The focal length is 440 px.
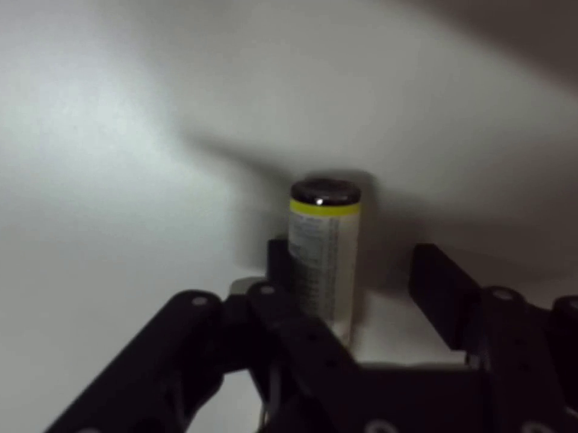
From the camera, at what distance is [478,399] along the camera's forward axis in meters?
0.09

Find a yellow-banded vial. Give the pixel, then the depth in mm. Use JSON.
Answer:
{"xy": [324, 258], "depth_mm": 148}

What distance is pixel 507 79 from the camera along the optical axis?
150 mm

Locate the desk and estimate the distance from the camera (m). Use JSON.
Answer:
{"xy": [35, 240], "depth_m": 0.174}

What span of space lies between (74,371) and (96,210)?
79 millimetres

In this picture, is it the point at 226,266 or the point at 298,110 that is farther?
the point at 226,266

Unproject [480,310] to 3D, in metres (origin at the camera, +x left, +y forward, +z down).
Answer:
(-0.050, 0.116, 0.024)

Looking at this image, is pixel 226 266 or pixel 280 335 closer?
pixel 280 335

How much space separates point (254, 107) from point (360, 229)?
60 millimetres

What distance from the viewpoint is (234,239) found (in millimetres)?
171

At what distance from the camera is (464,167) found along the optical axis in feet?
0.53

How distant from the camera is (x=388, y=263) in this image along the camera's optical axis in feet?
0.57

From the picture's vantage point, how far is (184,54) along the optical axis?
0.15m

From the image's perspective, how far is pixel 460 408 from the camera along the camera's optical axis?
8.6cm

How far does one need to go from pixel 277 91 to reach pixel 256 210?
44 mm

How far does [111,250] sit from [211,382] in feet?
0.27

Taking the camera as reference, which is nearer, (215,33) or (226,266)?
(215,33)

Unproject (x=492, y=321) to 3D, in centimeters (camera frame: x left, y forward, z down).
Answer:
(-4.8, 10.6, 2.5)

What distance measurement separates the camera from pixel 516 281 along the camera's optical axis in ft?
0.57
